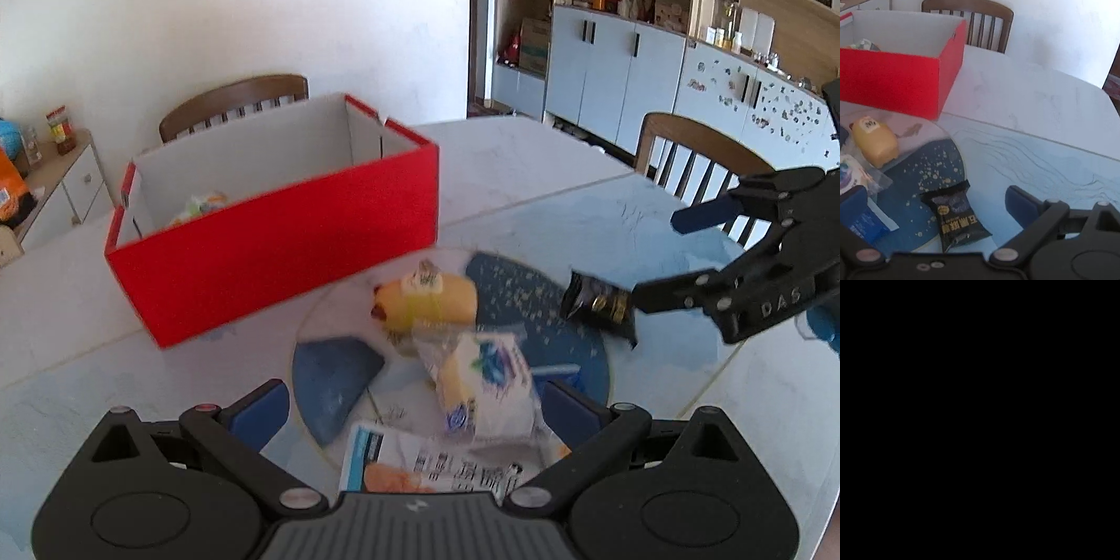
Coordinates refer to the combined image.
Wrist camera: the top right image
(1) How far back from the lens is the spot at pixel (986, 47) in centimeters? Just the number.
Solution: 116.3
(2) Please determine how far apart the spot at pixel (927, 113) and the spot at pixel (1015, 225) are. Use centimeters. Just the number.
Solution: 20.7
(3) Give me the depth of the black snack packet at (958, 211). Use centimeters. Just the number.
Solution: 22.1
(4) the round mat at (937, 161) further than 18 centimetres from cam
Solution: yes
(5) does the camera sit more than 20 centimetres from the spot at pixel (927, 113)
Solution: yes
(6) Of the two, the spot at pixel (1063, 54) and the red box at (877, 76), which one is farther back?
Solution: spot at pixel (1063, 54)
